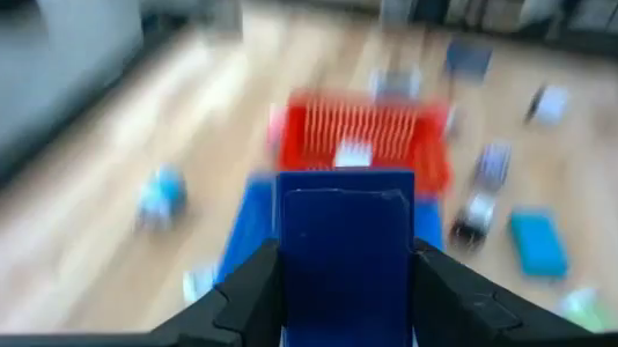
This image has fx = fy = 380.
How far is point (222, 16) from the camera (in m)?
0.60
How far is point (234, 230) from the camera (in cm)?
27.2
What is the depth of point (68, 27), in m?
2.20
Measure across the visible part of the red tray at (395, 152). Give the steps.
Physical size ≈ 15.4 cm
Edge pixels: (285, 129), (444, 151)
Size in the image = √((444 − 285)² + (151 − 129)²) = 161 px
